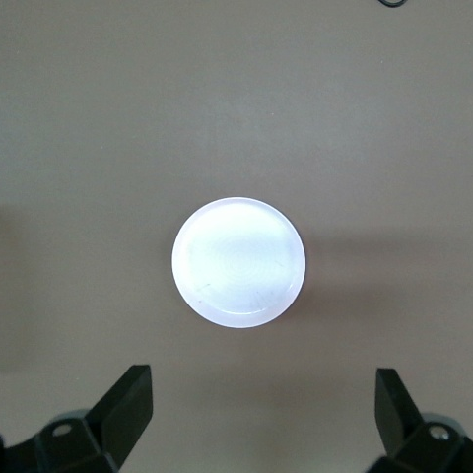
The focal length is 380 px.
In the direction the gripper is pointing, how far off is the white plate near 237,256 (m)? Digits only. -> 0.378
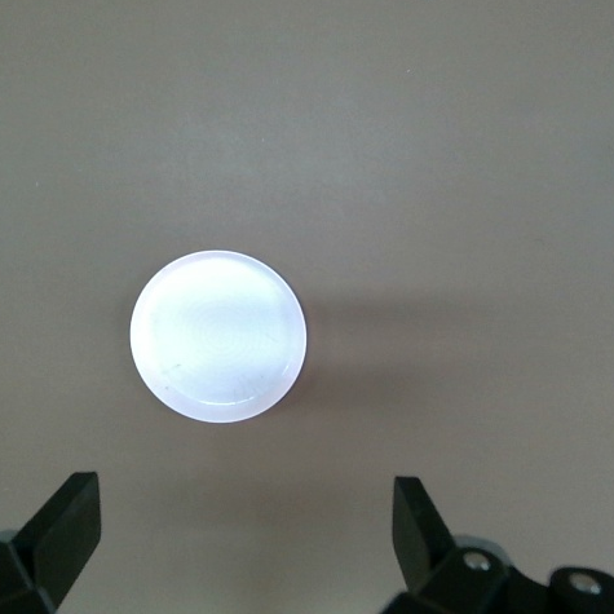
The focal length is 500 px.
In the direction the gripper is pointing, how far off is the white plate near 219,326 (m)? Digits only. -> 0.374
